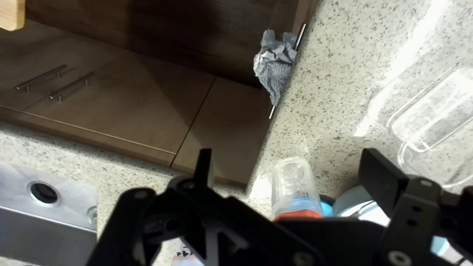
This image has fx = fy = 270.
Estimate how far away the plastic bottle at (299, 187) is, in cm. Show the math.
Physical span ≈ 7.4 cm
Opposite edges: (272, 189), (315, 187)
Apparent span = √((315 - 272)² + (189 - 187)²) = 43 px
Distance from the camera = focal length × physical span / apparent span = 270 × 7.4 / 43 = 46.5 cm
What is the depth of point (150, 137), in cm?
72.5
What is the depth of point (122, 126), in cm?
73.2
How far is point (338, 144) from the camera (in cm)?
51.3
